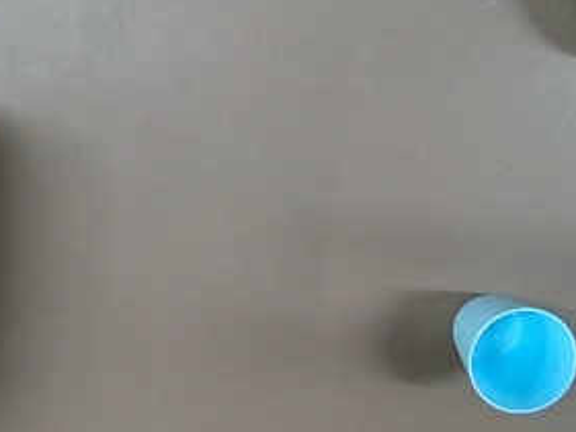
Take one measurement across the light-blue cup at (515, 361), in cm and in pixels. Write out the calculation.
Physical size ≈ 8.0 cm
Opposite edges: (515, 299), (515, 412)
Size in the image = 412 - 299 = 113 px
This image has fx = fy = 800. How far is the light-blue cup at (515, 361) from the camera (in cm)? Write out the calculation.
Distance = focal length · physical size / size in the image = 800 · 8.0 / 113 = 56.6 cm
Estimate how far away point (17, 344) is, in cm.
64.3
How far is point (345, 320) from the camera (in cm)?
63.8
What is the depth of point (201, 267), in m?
0.632
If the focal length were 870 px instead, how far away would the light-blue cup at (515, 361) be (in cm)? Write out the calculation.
Distance = focal length · physical size / size in the image = 870 · 8.0 / 113 = 61.6 cm
